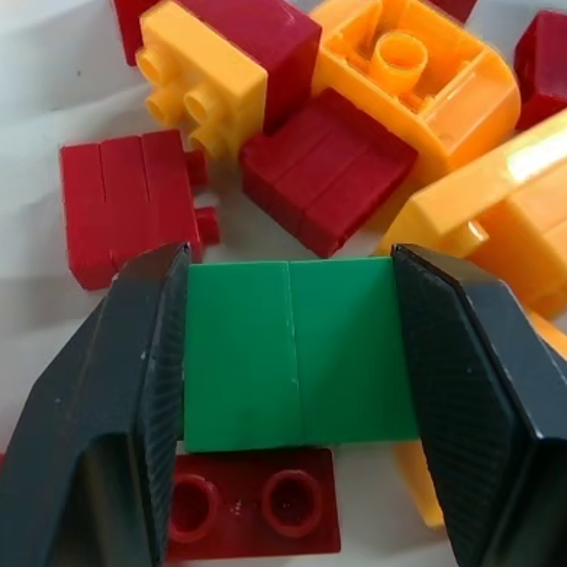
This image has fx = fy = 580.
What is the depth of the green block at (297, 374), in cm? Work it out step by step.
Real size ≈ 3.1 cm
Edges: (292, 261), (301, 446)
Size in pixels = sqrt((301 - 292)^2 + (446 - 261)^2) = 185 px
Distance = focal length * real size / size in pixels = 580 * 3.1 / 185 = 9.7 cm
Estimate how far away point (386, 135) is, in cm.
13.2
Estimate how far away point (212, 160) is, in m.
0.140
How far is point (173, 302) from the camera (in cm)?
8.8
